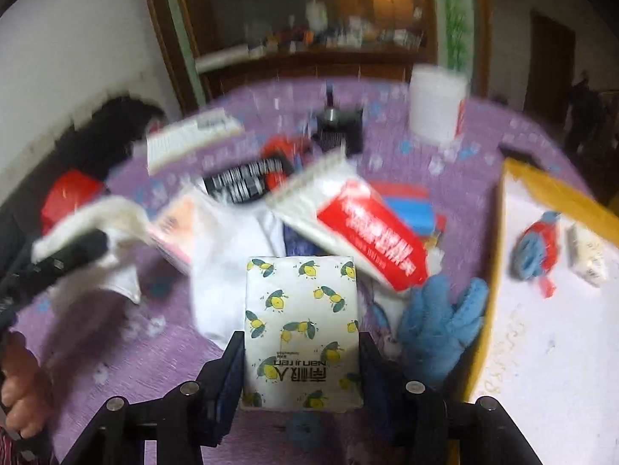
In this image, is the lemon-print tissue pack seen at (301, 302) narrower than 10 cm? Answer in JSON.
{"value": true}
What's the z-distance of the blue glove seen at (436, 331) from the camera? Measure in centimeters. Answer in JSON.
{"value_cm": 11.1}
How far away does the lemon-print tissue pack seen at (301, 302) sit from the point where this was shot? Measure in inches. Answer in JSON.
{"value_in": 4.4}
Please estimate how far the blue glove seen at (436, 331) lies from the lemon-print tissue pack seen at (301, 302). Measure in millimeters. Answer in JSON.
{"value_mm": 66}
